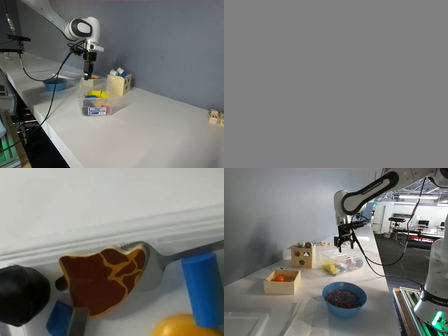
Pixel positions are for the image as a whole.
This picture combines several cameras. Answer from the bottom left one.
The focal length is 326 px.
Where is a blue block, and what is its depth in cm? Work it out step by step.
Location: (205, 291)
Edges: (197, 255), (213, 328)
Apparent size = √((213 − 197)² + (328 − 255)²) = 75 px
Physical size ≈ 6.4 cm
Distance = focal length × physical size ÷ apparent size = 326 × 6.4 ÷ 75 = 27.8 cm
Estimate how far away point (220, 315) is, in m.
0.280
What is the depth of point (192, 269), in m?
0.273
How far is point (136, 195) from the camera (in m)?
0.294
